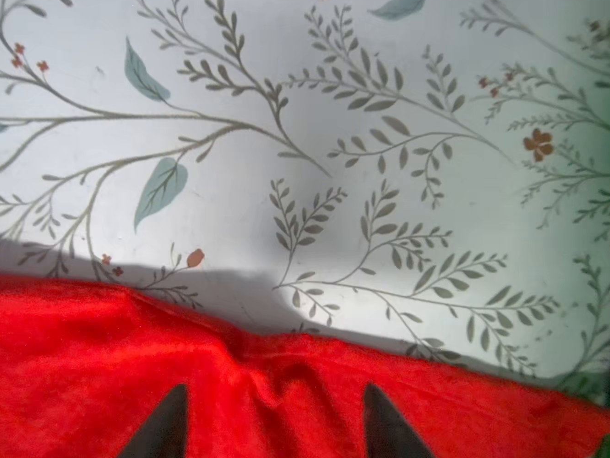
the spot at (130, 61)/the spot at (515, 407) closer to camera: spot at (130, 61)
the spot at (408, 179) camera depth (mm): 149
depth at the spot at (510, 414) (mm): 161
